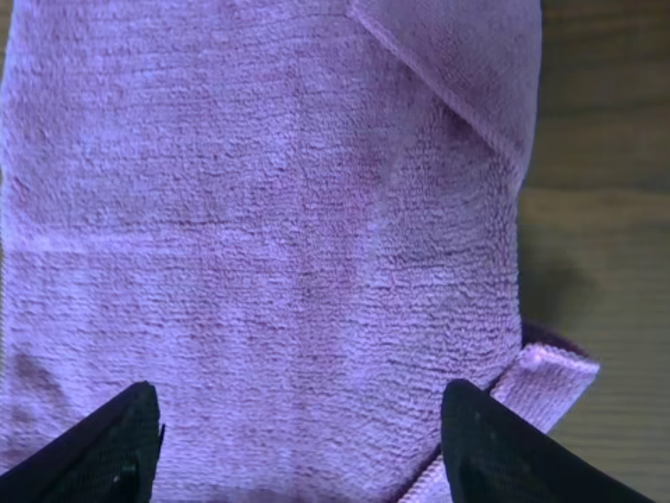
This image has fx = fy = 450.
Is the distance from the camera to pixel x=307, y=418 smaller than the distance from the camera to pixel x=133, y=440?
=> no
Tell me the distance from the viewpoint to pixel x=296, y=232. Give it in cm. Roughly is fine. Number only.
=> 20
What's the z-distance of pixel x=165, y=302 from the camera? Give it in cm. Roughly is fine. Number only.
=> 20
